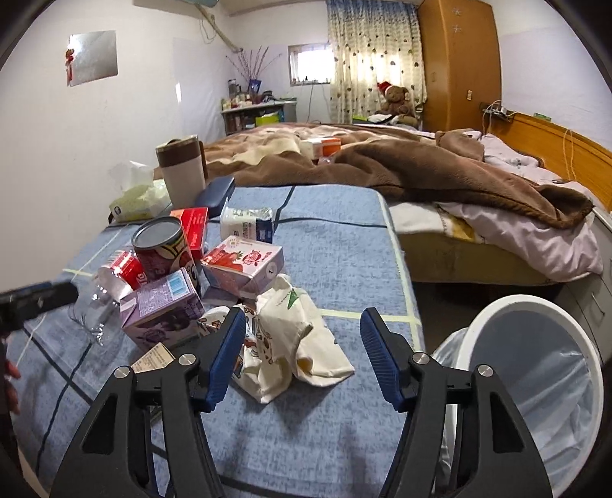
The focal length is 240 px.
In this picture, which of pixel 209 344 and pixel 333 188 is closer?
pixel 209 344

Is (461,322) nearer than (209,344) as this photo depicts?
No

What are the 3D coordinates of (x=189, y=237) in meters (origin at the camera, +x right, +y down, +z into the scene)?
(-0.134, -0.021, 0.263)

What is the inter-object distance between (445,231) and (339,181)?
307 millimetres

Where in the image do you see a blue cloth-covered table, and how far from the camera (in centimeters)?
(337, 245), 28.2 centimeters

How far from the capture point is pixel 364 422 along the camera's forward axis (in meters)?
0.123

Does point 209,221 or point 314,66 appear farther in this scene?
point 314,66

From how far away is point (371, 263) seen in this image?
251 mm

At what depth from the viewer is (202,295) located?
0.229 m

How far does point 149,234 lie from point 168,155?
25.0 cm

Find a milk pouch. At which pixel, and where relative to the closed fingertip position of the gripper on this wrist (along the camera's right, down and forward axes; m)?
(246, 225), offset (-0.061, -0.069, 0.130)

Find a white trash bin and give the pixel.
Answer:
[535,368]

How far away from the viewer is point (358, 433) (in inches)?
4.62

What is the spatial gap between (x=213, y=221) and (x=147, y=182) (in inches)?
7.90

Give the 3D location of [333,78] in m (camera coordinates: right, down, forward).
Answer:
(0.358, -1.890, 2.001)

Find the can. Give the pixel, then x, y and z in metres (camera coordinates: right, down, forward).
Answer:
(165, 249), at (-0.109, -0.004, 0.170)

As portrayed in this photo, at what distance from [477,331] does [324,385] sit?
14.2 centimetres

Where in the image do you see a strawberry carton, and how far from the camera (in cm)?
(244, 265), 20.9 cm

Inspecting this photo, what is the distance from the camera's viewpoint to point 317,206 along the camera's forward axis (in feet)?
1.209

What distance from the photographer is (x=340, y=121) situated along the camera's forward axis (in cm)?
227.6

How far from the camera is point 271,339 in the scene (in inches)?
5.61

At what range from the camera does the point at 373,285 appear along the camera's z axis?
22.4 cm
